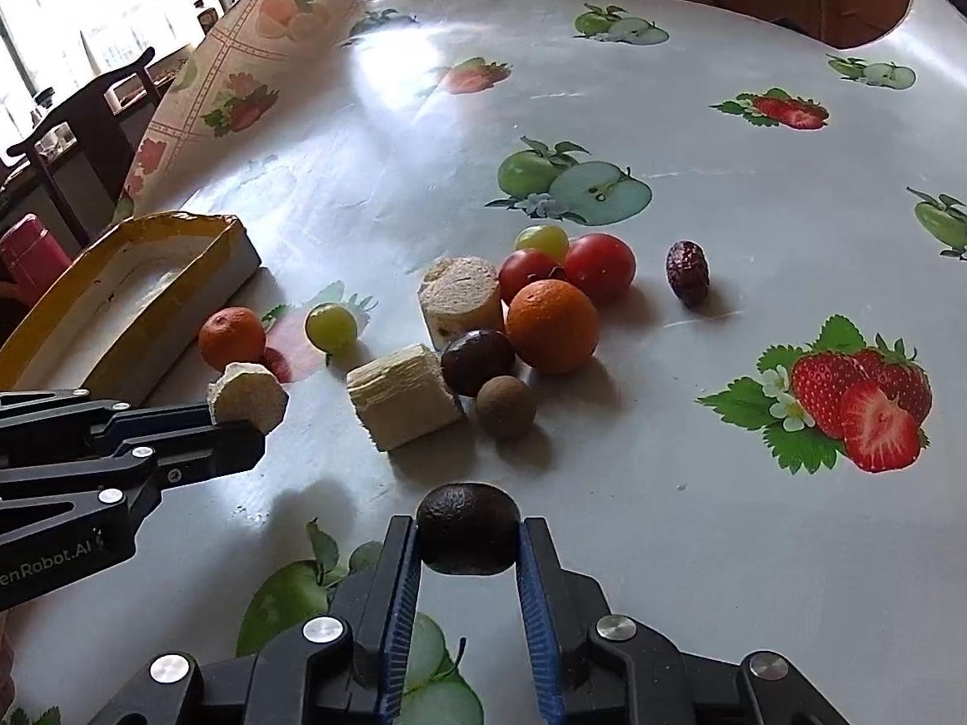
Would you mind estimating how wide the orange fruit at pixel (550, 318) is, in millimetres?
Approximately 35 mm.
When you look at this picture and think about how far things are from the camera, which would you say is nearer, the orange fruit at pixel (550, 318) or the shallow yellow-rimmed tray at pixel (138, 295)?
The orange fruit.
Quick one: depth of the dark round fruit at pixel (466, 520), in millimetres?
Approximately 115 mm.
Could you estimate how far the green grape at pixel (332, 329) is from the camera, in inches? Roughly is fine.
Approximately 9 in.
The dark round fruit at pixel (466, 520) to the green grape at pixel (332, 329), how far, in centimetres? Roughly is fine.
Approximately 14 cm.
